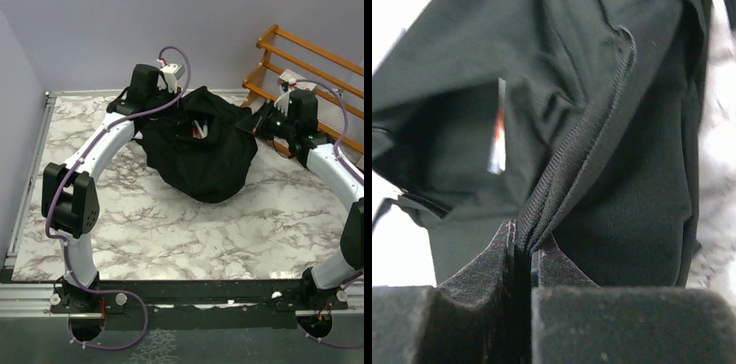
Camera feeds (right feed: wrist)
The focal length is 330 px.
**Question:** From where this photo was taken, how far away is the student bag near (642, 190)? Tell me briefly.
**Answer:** Around 22.1 cm.

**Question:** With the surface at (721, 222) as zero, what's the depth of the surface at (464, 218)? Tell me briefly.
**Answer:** Roughly 4.2 cm farther from the camera.

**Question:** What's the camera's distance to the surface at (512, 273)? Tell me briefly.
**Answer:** It's roughly 8.4 cm from the lens.

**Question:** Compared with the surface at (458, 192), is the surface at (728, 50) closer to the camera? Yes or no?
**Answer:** Yes.

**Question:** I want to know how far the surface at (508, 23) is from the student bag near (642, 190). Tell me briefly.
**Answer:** roughly 14.9 cm

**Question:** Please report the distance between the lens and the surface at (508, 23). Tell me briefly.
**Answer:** Approximately 23.1 cm.

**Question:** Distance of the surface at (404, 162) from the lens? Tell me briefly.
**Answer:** Depth: 28.1 cm.

